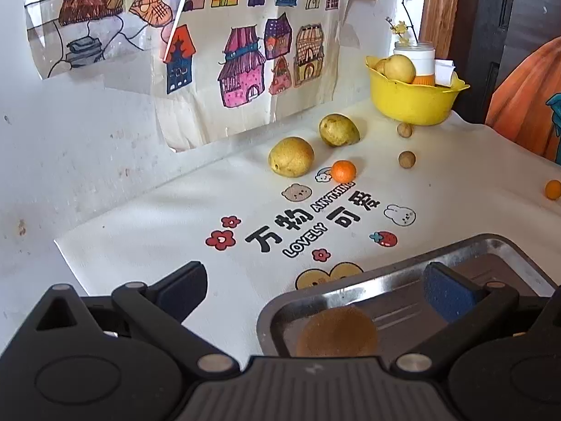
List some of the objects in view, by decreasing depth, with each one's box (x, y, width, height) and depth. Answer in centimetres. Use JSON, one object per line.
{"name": "yellow plastic basket", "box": [366, 56, 104, 70], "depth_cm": 60.4}
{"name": "white jar", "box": [394, 42, 41, 44], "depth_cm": 58.8}
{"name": "yellow pear", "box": [384, 54, 32, 30], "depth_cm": 56.6}
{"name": "colorful house drawing", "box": [294, 24, 30, 62], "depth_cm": 53.9}
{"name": "colorful house drawing", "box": [264, 13, 28, 82], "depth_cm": 45.6}
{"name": "small orange fruit", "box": [331, 160, 26, 23], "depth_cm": 45.3}
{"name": "colorful house drawing", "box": [218, 26, 47, 82], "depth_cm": 45.0}
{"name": "colorful house drawing", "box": [165, 25, 31, 70], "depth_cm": 36.0}
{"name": "round brown bread", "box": [296, 305, 82, 52], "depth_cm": 22.3}

